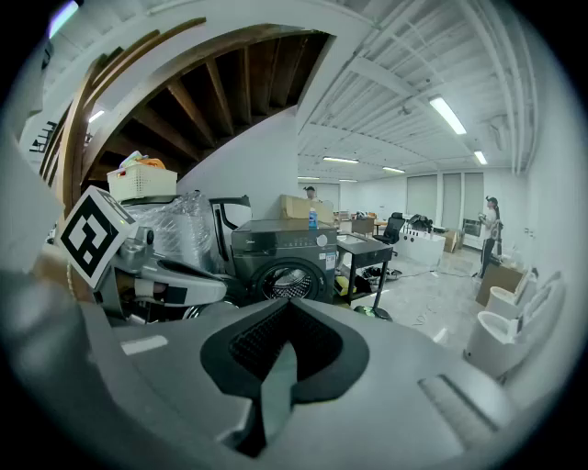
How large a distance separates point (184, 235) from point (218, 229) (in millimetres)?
781

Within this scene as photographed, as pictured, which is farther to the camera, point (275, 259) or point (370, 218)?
point (370, 218)

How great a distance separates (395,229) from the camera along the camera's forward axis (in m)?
2.870

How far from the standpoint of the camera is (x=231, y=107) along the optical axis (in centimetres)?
109.5

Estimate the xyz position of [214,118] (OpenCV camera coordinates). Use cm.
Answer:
(-75.6, -108.2, 102.6)

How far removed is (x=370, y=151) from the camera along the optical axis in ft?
11.061

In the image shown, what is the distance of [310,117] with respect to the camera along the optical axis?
1769mm

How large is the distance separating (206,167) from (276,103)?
1235 mm

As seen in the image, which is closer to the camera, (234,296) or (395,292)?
(234,296)

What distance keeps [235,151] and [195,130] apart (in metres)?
0.645

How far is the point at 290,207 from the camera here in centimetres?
131.4

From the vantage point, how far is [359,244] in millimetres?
1347

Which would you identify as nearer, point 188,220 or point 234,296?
point 188,220

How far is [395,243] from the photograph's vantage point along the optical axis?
9.868 feet

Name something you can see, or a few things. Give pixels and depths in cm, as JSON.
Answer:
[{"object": "machine", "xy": [280, 262], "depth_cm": 72.2}]

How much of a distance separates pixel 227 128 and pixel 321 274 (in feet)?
5.695

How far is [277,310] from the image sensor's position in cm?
8.8

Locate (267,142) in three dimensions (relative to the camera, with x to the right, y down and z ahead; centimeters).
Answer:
(-33.0, -116.8, 166.0)
